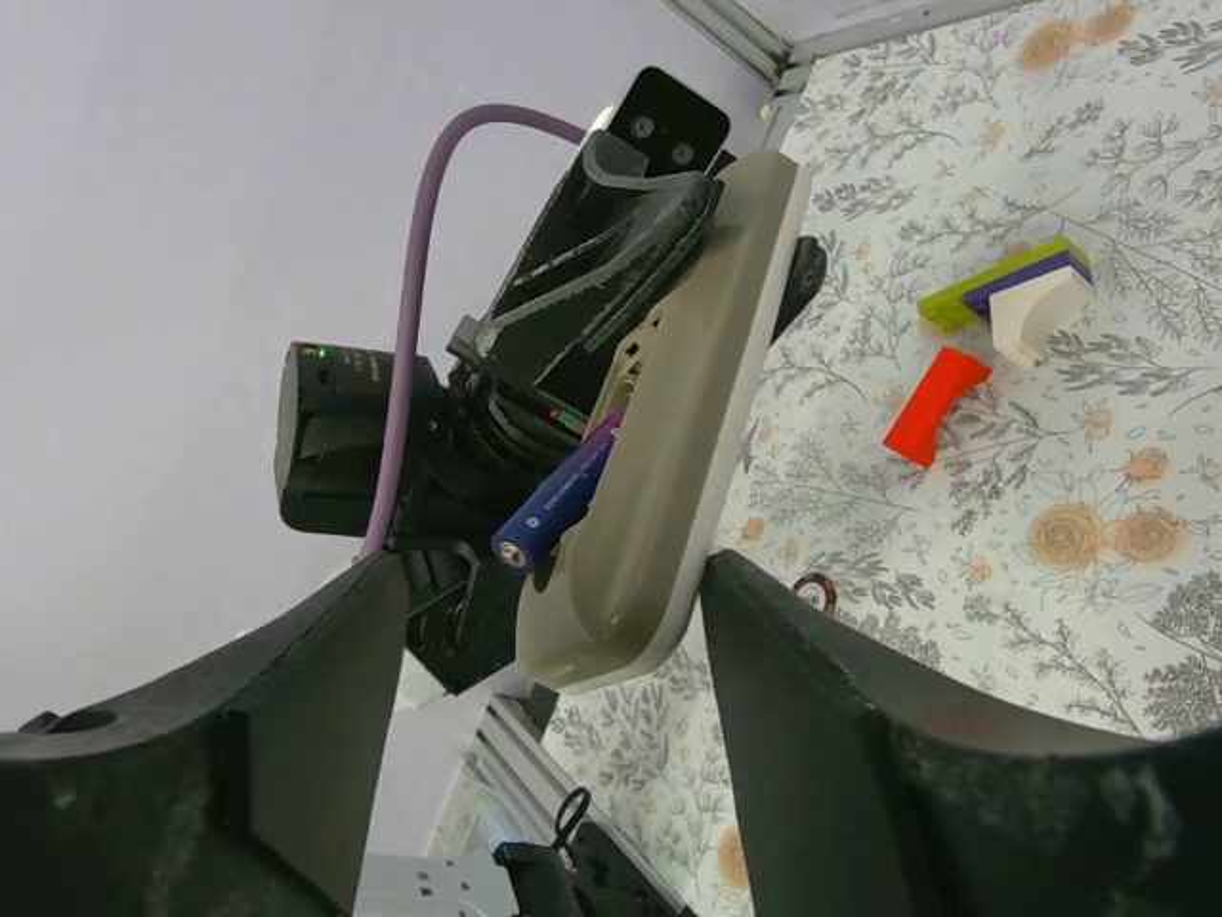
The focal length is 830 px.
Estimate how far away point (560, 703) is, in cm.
79.1
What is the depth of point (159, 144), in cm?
62.6
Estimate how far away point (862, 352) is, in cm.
62.4
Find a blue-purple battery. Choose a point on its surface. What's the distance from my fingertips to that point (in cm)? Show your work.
Where the fingertips would meet: at (553, 569), depth ≈ 14.9 cm
Blue-purple battery: at (529, 533), depth ≈ 16.2 cm
Ahead = object depth − fingertip depth = 16.2 − 14.9 = 1.3 cm
Right of the fingertips ≈ -0.5 cm
Down from the fingertips ≈ -0.5 cm
Distance = √(ahead² + right² + down²) = √(1.3² + (-0.5)² + (-0.5)²) = 1.5 cm
